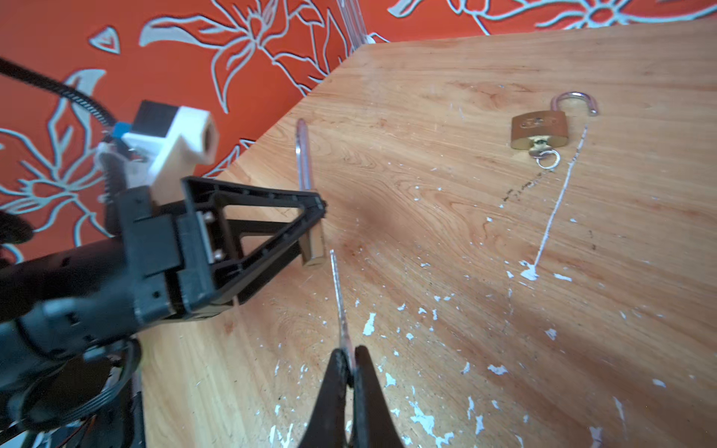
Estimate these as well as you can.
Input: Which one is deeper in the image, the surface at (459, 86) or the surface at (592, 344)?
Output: the surface at (459, 86)
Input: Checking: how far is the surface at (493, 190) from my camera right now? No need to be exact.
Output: approximately 0.26 metres
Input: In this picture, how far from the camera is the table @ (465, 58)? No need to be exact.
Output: approximately 0.43 metres
